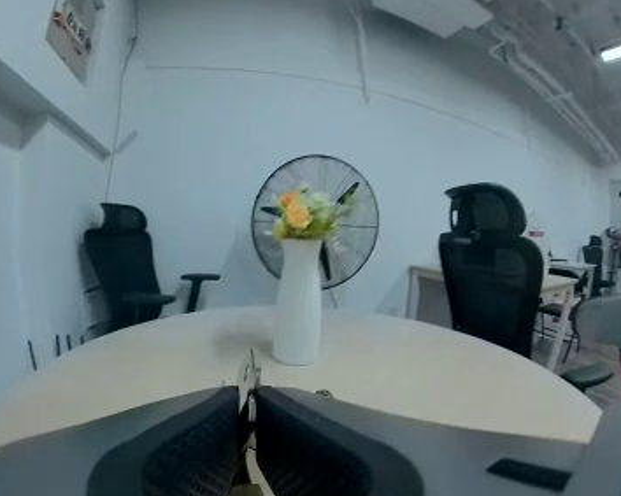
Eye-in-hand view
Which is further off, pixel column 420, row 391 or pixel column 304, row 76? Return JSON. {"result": "pixel column 304, row 76"}
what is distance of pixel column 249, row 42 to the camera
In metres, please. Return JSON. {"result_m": 1.65}
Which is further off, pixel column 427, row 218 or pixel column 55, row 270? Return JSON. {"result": "pixel column 427, row 218"}
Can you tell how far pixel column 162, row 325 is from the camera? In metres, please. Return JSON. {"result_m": 0.62}
